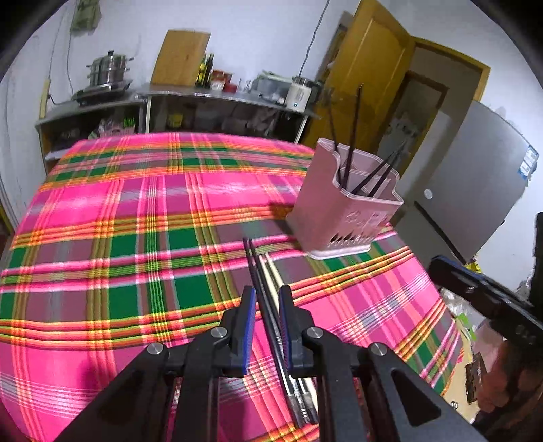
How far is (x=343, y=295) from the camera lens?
261mm

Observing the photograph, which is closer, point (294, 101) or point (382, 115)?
point (294, 101)

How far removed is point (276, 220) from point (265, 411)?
26.2cm

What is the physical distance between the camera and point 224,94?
1.024m

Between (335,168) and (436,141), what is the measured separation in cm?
298.7

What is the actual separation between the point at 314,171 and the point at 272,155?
28.3cm

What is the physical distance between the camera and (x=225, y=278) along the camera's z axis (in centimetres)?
23.0

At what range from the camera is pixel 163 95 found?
2.659ft

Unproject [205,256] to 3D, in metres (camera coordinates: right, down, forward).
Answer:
(-0.076, 0.022, 0.242)

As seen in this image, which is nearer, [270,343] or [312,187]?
[270,343]

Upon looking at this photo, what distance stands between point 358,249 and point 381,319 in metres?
0.127

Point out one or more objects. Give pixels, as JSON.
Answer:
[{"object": "grey refrigerator", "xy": [475, 190]}]

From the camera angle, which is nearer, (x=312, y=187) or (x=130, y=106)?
(x=312, y=187)

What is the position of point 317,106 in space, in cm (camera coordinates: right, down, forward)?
(35.5, -96.3, 128.7)

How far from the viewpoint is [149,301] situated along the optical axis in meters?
0.181

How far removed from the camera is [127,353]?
0.137m

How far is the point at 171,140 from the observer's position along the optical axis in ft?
1.440

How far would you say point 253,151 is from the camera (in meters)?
0.506
